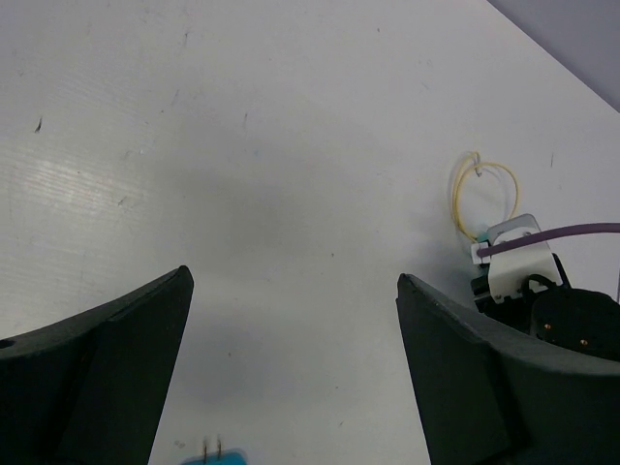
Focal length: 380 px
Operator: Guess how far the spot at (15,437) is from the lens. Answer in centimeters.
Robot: Its depth is about 6.4 cm.
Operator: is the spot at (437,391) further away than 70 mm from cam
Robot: yes
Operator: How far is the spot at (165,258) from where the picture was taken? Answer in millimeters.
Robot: The spot at (165,258) sits about 324 mm away.
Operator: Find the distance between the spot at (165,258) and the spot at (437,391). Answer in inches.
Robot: Somewhere around 10.7 in.
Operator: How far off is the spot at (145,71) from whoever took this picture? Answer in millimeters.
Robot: Depth: 321 mm.
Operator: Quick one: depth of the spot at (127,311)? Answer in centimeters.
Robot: Maybe 10.0 cm.
